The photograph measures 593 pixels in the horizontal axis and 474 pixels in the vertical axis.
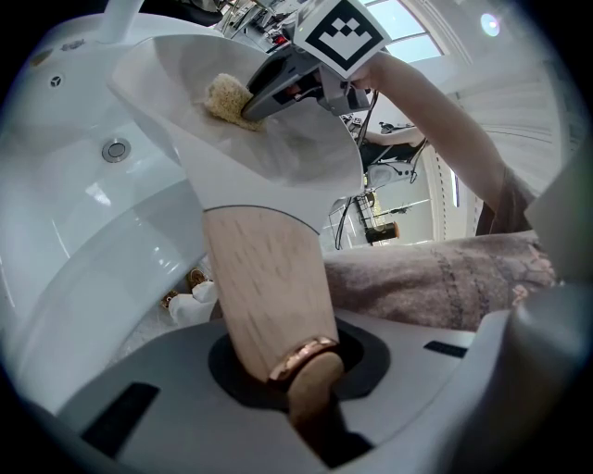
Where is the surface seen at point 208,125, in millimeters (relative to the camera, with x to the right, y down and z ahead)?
(-117, -147, 138)

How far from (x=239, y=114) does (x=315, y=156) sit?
0.415 ft

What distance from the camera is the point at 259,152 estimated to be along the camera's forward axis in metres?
0.17

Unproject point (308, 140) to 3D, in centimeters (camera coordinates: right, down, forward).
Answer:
(1.8, -15.9, 20.6)

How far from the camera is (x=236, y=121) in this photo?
0.501 ft

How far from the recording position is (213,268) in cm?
5.2

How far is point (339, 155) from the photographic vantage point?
0.19 meters

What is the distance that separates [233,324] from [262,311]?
13mm

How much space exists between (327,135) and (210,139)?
0.17 metres

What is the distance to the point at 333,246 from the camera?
2441mm

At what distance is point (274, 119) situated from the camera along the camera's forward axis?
20.1 centimetres

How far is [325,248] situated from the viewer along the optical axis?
2321mm

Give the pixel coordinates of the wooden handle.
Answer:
(265,287)

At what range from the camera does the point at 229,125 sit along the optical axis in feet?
0.50
